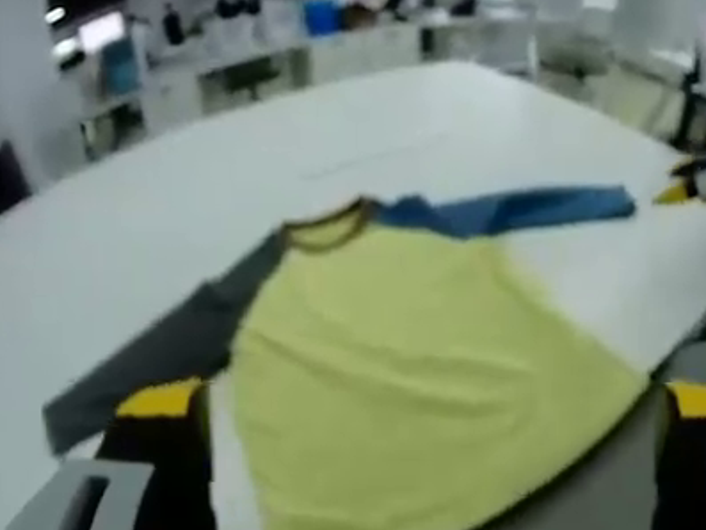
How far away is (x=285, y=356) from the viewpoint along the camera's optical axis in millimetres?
390

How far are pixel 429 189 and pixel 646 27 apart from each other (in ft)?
15.498

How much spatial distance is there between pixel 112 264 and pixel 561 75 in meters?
3.774

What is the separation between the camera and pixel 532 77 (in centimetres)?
220.6

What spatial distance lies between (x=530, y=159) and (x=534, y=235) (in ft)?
0.773

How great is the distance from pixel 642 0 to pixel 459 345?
501.4 cm

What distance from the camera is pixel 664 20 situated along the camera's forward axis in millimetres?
2515

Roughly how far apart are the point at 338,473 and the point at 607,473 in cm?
22.9

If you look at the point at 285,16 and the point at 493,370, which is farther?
the point at 285,16

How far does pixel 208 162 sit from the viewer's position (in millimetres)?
817

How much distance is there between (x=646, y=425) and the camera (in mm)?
246

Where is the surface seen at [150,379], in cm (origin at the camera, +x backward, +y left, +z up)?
(-39.1, 24.6, -13.8)

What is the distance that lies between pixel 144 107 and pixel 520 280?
8.063 ft

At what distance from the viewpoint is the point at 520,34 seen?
2230mm

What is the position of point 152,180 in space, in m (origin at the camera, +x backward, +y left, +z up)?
(-0.805, 0.492, 0.184)

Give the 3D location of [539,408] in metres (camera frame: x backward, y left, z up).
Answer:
(-0.296, -0.161, -0.134)

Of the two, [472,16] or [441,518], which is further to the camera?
[472,16]

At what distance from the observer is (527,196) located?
1.667 feet

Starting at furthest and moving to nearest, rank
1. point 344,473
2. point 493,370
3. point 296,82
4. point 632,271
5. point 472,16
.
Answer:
point 296,82 → point 472,16 → point 632,271 → point 493,370 → point 344,473

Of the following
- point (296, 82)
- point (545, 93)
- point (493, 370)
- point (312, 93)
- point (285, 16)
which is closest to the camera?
point (493, 370)

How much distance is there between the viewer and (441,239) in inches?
19.13

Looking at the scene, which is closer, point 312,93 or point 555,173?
point 555,173

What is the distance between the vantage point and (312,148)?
0.778 metres
